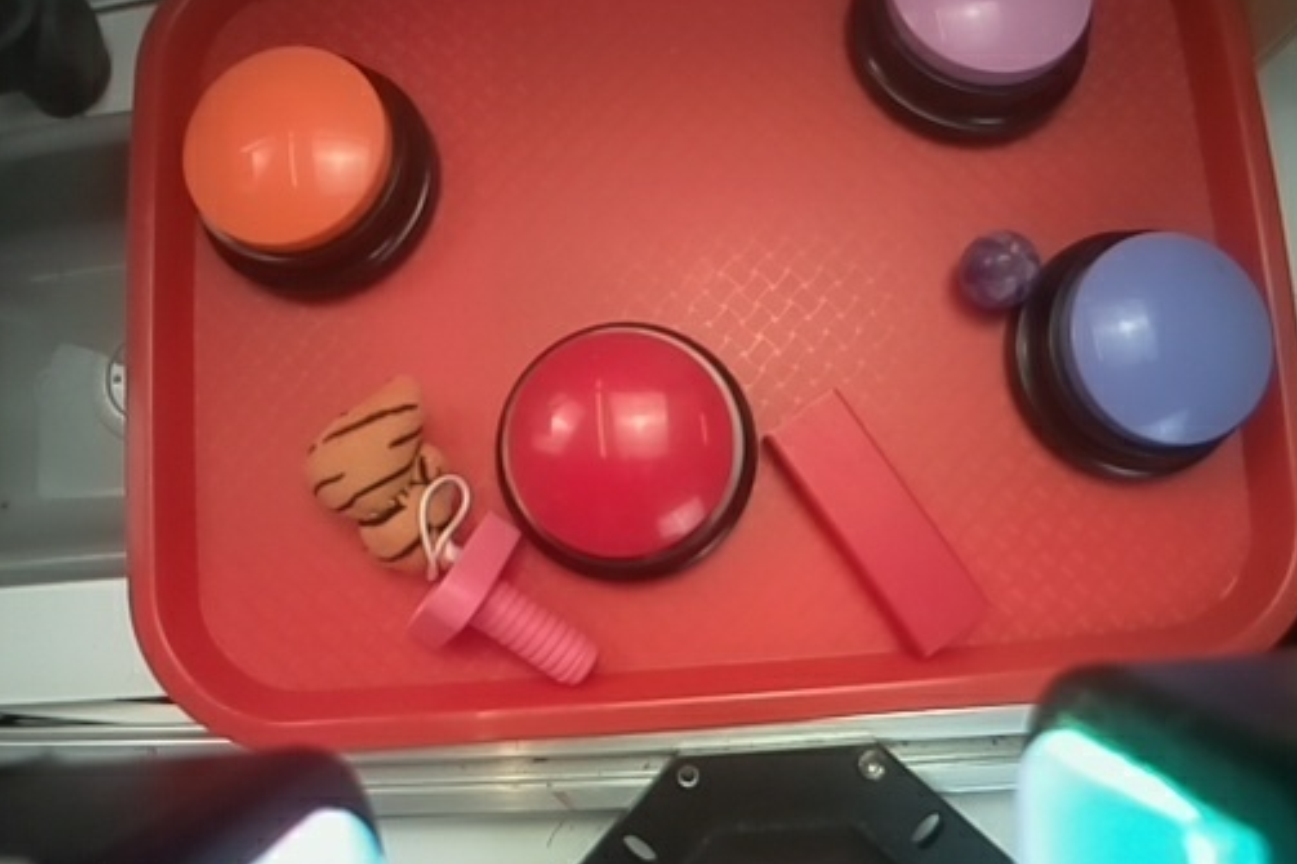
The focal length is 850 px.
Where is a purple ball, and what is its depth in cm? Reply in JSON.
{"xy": [1001, 266], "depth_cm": 27.1}
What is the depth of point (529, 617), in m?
0.273
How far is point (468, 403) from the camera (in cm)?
29.3
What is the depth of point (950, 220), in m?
0.297
